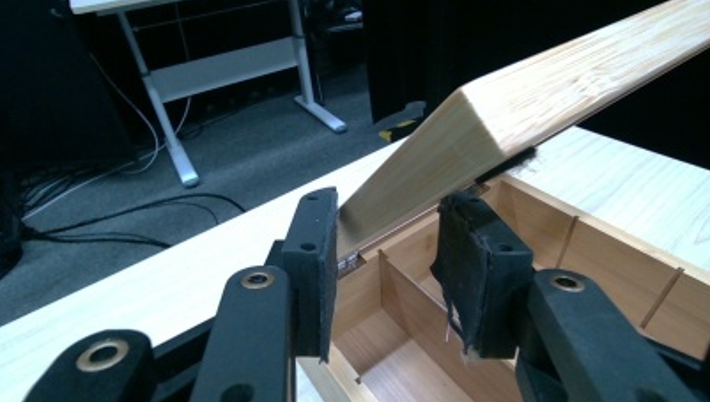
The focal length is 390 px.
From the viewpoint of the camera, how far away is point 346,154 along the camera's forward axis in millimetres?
1766

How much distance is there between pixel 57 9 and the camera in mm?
1287

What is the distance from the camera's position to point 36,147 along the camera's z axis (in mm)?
1644

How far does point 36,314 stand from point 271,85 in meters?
2.210

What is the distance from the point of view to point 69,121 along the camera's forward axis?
157.5cm

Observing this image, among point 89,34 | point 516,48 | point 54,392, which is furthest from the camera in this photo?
point 89,34

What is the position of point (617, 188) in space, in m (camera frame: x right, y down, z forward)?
(0.295, -0.014, 0.429)

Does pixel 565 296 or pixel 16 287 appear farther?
pixel 16 287

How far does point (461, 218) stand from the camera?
0.090m

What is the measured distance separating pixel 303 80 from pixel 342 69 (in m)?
0.688

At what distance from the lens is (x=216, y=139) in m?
1.986

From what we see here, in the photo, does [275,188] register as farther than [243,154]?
No

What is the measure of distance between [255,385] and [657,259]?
0.294 m

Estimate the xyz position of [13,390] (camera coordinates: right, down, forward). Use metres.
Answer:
(-0.266, 0.147, 0.298)

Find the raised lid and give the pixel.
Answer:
[528, 96]

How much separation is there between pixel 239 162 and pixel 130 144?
1.527 ft

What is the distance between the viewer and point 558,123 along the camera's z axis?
0.209ft

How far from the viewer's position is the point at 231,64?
183.4 cm
